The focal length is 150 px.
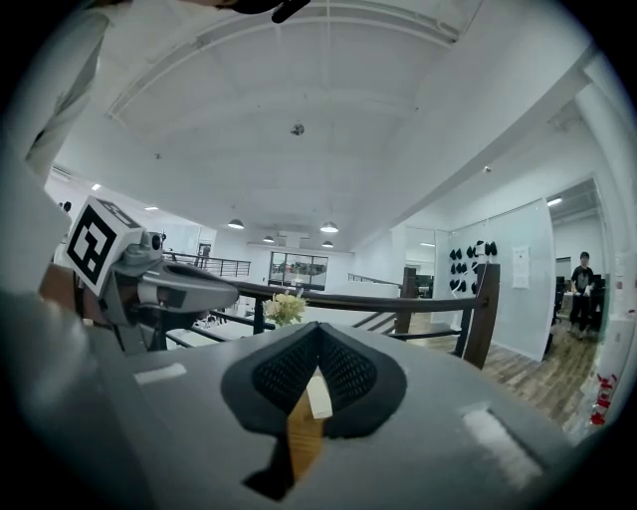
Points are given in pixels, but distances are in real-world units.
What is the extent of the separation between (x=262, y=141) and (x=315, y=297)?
3.256 meters

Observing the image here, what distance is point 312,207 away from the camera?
4939mm

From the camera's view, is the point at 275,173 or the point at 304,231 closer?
the point at 275,173

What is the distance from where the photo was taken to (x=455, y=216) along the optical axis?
2921 mm

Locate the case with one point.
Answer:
(318, 395)

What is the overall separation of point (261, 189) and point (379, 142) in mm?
3339

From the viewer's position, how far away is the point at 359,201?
4.397 meters

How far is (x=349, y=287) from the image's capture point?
7.620 feet

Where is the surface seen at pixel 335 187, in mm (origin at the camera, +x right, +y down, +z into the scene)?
(522, -1704, 3911)

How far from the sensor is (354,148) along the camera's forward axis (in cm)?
268.5

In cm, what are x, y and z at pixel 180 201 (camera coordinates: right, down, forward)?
(-485.5, -172.8, 414.0)

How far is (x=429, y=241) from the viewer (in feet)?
10.992

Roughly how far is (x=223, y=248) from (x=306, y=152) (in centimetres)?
498.6

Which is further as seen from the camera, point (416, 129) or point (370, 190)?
point (370, 190)

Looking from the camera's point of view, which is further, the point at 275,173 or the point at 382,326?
the point at 275,173

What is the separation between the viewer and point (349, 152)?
110.06 inches

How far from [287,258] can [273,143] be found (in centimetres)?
382.3

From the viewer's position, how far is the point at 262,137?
2498 millimetres
